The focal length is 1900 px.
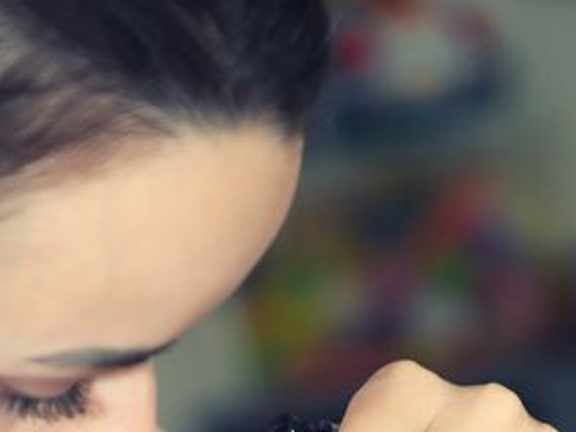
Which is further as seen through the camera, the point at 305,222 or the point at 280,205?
the point at 305,222

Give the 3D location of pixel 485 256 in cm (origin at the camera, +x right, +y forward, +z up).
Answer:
(32, 309, -7)

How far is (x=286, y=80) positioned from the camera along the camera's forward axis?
860 mm

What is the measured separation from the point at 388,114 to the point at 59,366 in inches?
89.1

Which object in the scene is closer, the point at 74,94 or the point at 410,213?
the point at 74,94

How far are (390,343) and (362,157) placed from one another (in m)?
0.35

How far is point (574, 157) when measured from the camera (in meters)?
3.28

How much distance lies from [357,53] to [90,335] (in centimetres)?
227

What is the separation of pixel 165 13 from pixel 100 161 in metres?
0.07

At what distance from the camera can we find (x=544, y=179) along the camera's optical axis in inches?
129

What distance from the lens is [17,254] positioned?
2.68 ft

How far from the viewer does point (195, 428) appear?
3086 millimetres

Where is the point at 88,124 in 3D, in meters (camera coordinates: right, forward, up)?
(-0.08, 0.80, 0.04)

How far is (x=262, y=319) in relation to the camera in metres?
3.14

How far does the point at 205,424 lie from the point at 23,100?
227 centimetres

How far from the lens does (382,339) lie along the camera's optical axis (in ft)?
10.1

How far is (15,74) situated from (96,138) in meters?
0.04

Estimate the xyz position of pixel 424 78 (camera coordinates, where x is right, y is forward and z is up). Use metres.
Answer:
(0.22, 3.07, 0.22)

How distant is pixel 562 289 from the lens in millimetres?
3197

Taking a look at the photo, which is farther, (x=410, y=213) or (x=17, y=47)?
(x=410, y=213)

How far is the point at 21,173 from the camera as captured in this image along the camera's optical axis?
809 millimetres
